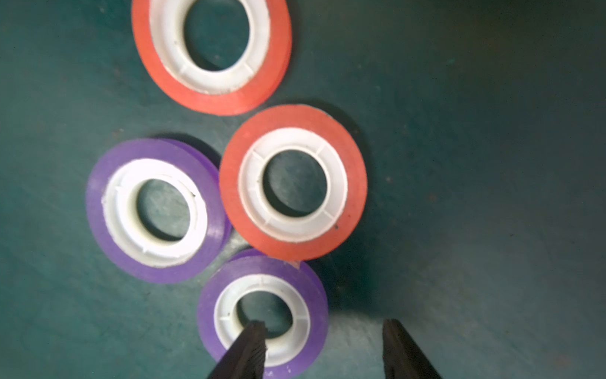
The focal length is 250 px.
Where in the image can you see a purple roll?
[154, 210]

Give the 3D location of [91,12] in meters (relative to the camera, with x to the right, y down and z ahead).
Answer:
(-0.078, -0.060, 0.097)

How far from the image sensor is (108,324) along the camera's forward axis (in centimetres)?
11.8

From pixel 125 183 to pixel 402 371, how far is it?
0.113 meters

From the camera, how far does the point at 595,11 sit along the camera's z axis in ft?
0.276

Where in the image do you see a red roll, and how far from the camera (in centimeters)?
[212, 42], 9.6 centimeters

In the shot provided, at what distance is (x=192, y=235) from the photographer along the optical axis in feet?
0.338

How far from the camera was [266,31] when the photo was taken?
88 millimetres

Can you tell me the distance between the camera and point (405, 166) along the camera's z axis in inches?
3.84

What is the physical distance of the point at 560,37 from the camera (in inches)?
3.39

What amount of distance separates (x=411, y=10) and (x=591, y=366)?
16.5 centimetres

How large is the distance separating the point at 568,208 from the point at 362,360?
4.17 inches

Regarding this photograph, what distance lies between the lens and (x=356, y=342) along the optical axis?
11.1cm

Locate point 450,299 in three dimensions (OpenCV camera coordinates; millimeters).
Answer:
(65, 45, 105)

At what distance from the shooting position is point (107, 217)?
0.101 meters

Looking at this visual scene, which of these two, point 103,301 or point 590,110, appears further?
point 103,301

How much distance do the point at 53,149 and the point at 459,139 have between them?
16.2cm
